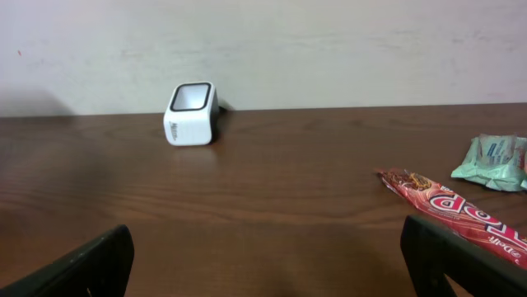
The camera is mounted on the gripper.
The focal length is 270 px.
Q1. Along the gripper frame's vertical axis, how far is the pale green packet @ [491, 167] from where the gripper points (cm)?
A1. down 9.0 cm

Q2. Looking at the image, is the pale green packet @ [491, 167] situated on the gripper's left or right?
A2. right

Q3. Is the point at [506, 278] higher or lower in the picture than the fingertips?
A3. lower

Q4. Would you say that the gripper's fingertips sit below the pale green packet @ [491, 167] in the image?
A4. yes

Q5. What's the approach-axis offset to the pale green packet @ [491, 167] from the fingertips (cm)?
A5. 22.1 cm

